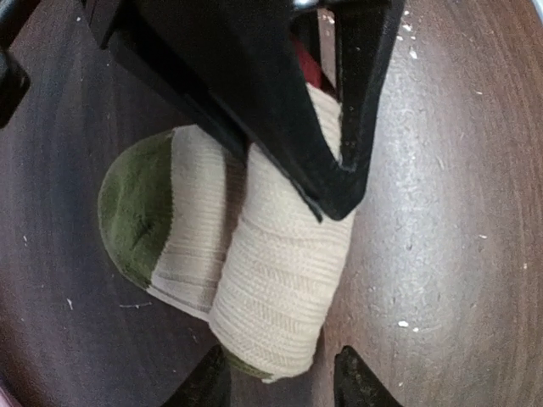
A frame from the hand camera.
I'm trying to figure out if pixel (x=299, y=278) or pixel (x=134, y=359) is closer to the camera. Which? Reply in plain English. Pixel (x=299, y=278) is nearer the lens.
Let me know the depth of pixel (x=439, y=185). Reply in plain English. Looks like 10.4 cm.
Estimate the camera's range to pixel (x=506, y=224). Reply in plain English. About 10.2 cm from the camera.
Report the depth value at pixel (x=109, y=176). Reply in plain English. Roughly 10.4 cm.
How far back from the lens is pixel (x=126, y=116)? Reply in plain English. 11.2 cm.
Quick one: depth of pixel (x=517, y=250)? Reply in plain English. Roughly 10.1 cm from the viewpoint.
